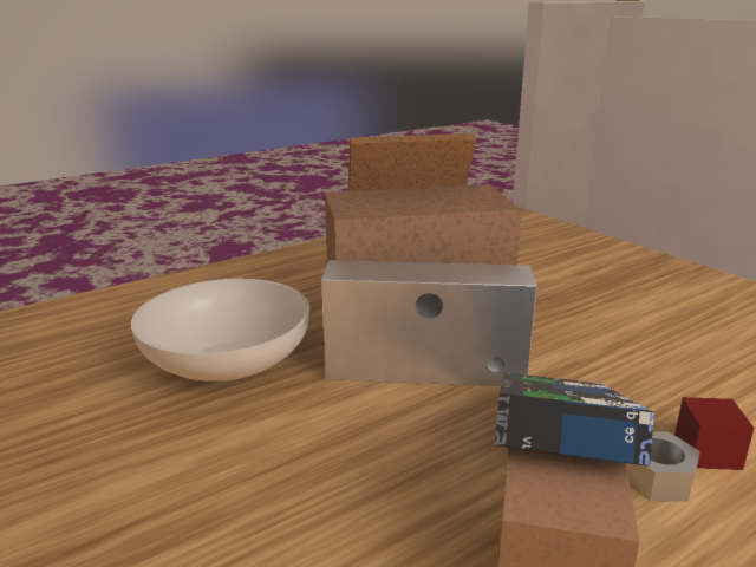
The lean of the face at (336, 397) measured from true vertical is 90 degrees.
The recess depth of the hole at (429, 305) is 1in.
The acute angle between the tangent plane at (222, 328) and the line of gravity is 58 degrees.
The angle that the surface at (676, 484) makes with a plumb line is 0 degrees.
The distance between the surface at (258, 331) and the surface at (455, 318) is 6in.
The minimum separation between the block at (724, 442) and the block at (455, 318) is 3in.
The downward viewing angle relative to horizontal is 23 degrees.
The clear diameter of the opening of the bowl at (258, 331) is 4in.
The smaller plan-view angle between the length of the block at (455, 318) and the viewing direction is 86 degrees.
